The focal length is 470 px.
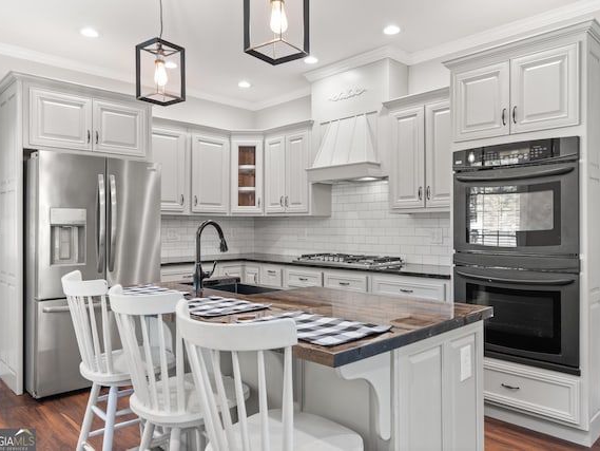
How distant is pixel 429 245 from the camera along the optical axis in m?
4.29

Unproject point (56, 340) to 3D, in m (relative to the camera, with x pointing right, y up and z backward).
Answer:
(-1.83, -0.87, -3.56)

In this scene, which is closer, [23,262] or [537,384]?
[537,384]

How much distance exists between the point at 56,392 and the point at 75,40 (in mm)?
2853

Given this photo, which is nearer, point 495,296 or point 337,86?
point 495,296

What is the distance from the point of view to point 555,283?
2786 millimetres

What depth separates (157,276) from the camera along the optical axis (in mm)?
4078

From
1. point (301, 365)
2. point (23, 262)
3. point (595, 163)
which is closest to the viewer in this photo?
point (301, 365)

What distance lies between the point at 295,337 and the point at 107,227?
9.78ft

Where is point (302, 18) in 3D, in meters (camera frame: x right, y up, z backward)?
(0.01, 0.89, -2.03)

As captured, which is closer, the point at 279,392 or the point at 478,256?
the point at 279,392

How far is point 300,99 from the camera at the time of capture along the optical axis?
18.0ft

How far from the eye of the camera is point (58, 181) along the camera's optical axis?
3.57 meters

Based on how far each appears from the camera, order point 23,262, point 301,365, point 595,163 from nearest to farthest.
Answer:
point 301,365
point 595,163
point 23,262

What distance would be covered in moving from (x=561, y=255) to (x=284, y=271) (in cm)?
266

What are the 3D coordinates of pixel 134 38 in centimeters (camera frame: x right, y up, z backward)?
(-140, 158, -399)

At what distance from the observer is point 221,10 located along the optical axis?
137 inches

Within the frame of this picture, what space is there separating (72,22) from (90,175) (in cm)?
119

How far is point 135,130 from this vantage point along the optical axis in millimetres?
4257

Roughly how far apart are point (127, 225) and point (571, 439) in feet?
11.4

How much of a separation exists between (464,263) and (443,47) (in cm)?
203

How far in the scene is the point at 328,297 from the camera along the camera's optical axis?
7.58 ft

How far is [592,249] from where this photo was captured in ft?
9.00
